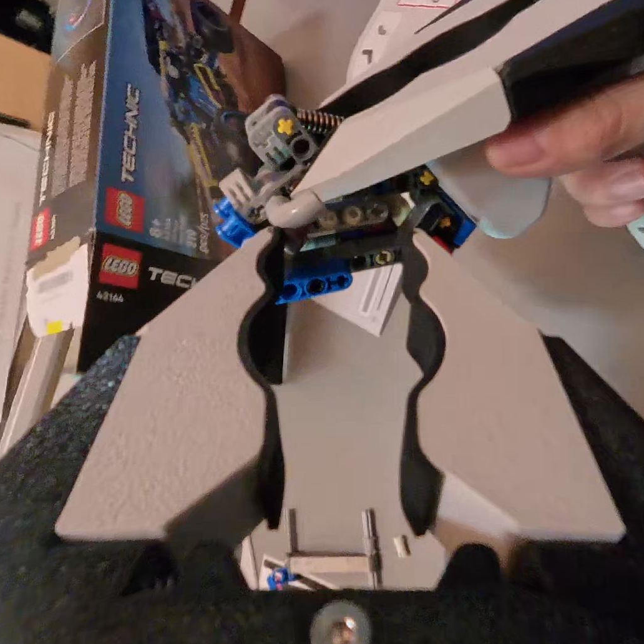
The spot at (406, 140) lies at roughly 13 cm from the camera.
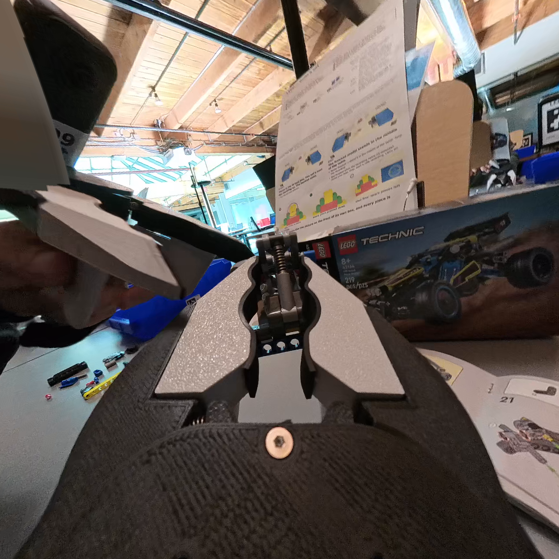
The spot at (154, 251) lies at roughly 9 cm from the camera.
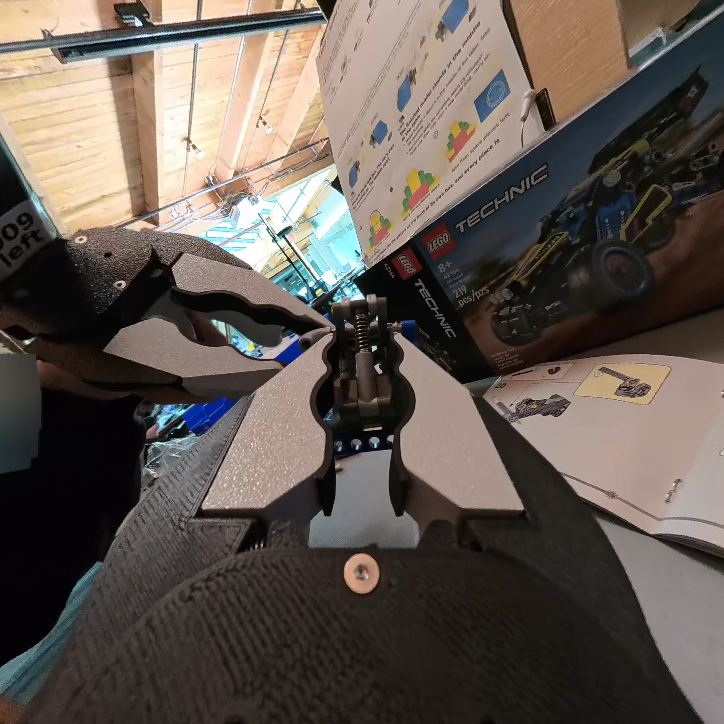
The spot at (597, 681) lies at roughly 4 cm from the camera.
